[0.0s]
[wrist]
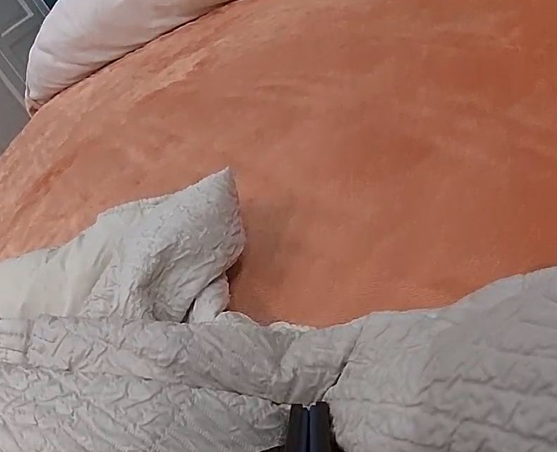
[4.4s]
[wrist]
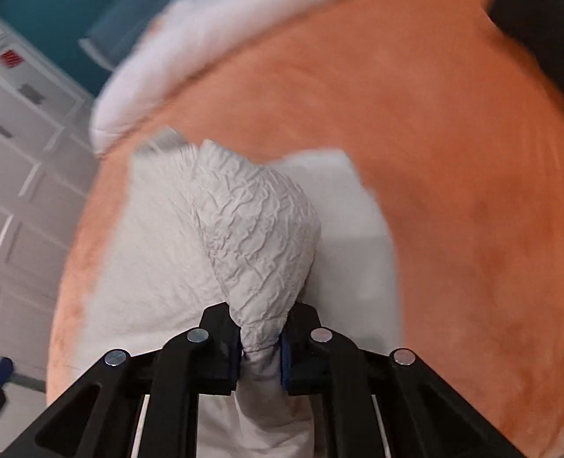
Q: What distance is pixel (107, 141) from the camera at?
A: Its depth is about 953 mm.
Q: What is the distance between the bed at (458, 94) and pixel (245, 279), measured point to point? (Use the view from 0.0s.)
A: 153 mm
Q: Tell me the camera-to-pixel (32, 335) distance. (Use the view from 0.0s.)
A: About 165 mm.
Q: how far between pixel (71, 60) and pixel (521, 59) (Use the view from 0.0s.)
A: About 876 mm apart.
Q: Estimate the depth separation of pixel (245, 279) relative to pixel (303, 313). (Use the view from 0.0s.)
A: The gap is 27 mm.
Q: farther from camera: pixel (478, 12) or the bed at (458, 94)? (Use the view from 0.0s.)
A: Pixel (478, 12) is further away.
